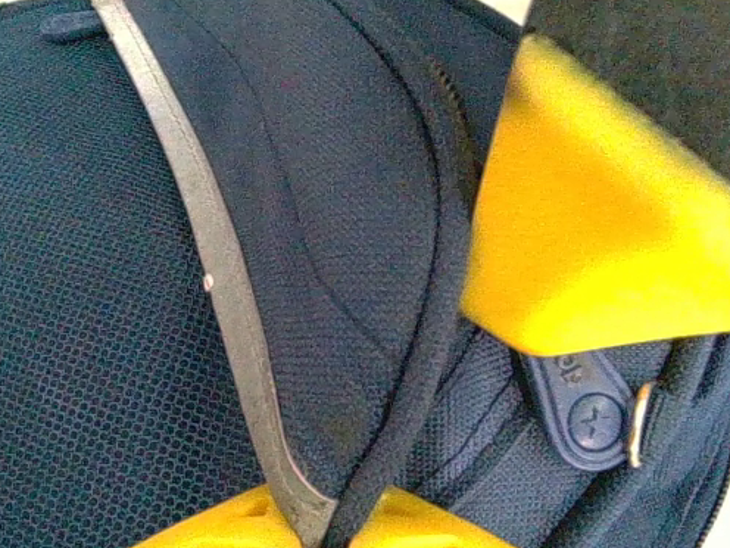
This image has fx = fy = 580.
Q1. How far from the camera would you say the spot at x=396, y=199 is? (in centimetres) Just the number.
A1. 8.8

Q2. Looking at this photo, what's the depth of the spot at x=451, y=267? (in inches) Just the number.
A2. 3.1

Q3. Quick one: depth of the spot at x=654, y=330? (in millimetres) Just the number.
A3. 64

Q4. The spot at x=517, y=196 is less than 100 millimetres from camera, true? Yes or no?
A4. yes

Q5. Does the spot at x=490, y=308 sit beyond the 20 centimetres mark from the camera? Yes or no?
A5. no

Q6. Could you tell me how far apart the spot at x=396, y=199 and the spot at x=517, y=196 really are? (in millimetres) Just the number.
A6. 26

